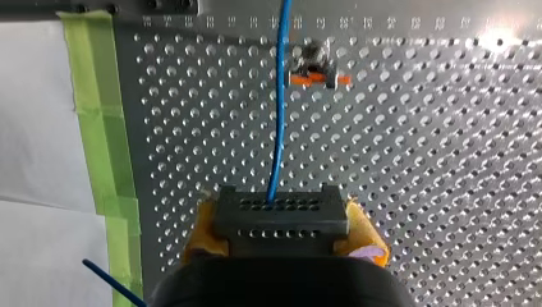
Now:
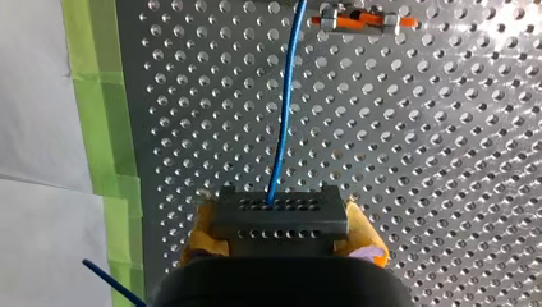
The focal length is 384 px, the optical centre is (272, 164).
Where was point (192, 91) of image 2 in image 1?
[184, 122]
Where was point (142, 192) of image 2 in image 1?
[140, 212]
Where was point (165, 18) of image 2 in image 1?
[159, 60]
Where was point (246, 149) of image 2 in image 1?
[233, 171]
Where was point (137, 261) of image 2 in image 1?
[137, 276]
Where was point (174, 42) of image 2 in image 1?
[168, 81]
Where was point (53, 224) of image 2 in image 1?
[58, 243]
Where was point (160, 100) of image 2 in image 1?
[156, 130]
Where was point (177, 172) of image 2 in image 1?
[171, 193]
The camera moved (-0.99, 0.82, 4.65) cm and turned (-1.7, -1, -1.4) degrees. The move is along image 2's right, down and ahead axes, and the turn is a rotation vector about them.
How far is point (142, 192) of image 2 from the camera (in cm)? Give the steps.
Match in image 1: (140, 212)
Lens distortion: small
With the camera's turn undone = (140, 212) rotated by (1.7, 1, 1.4) degrees = (147, 197)
Parallax in x = 147 − 142 = 5 px, too small to triangulate
Depth by eye ≈ 38.9 cm
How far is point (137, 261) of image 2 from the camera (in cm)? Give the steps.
Match in image 1: (137, 276)
Lens distortion: small
With the camera's turn undone = (137, 276) rotated by (1.7, 1, 1.4) degrees = (143, 260)
Parallax in x = 143 − 137 = 6 px, too small to triangulate
Depth by eye ≈ 42.4 cm
